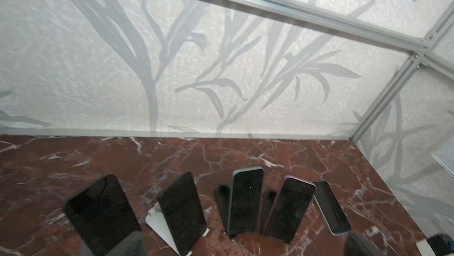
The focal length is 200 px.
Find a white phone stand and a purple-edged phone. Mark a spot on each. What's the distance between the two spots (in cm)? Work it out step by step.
White phone stand: pixel (158, 222), depth ≈ 41.8 cm
Purple-edged phone: pixel (290, 209), depth ≈ 43.4 cm
Difference across the image ≈ 27.7 cm
Depth difference = 43.4 - 41.8 = 1.6 cm
Straight-line distance = √(difference across the image² + depth difference²) = √(27.7² + 1.6²) = 27.7 cm
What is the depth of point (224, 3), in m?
0.451
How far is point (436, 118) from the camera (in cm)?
63.7
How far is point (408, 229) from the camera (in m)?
0.603
